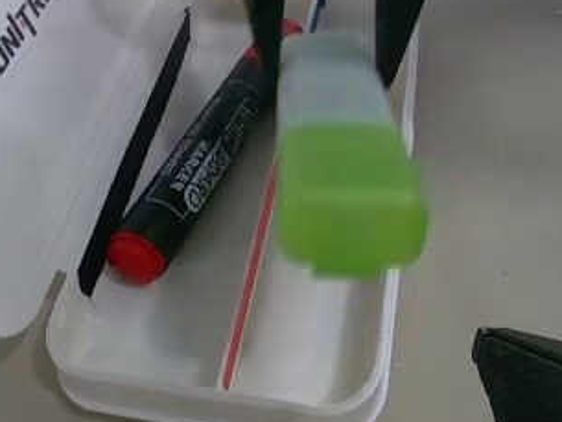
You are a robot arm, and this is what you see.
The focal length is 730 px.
[request] camera to the red marker at pixel (203, 170) distance pls
(Unit: mm) Reply in plain English.
[reply] Seen from the camera, the red marker at pixel (203, 170) lies at a depth of 220 mm.
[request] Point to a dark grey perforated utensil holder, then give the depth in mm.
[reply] I can't find the dark grey perforated utensil holder in this picture.
